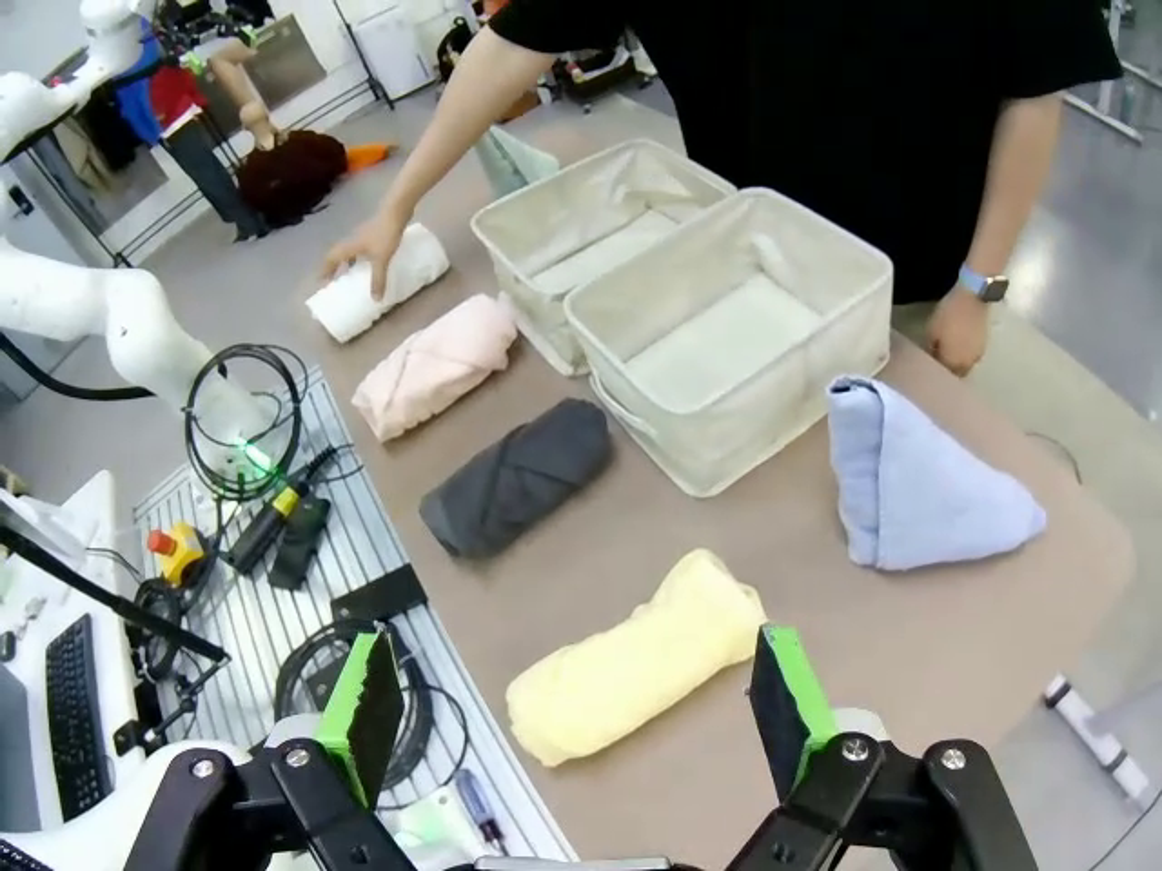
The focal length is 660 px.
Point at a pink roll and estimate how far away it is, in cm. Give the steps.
Location: (442, 362)
Endpoints: (364, 416), (510, 315)
Size in pixels = sqrt((510 - 364)^2 + (416 - 315)^2) = 178 px
Physical size: about 21.5 cm
Distance from the camera = focal length * physical size / size in pixels = 660 * 21.5 / 178 = 79.7 cm
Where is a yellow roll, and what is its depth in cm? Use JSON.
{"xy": [607, 685], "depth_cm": 49.8}
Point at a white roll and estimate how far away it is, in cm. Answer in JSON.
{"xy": [345, 307], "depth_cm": 90.3}
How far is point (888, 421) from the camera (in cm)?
45.8
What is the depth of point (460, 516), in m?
0.630
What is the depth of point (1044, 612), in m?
0.485
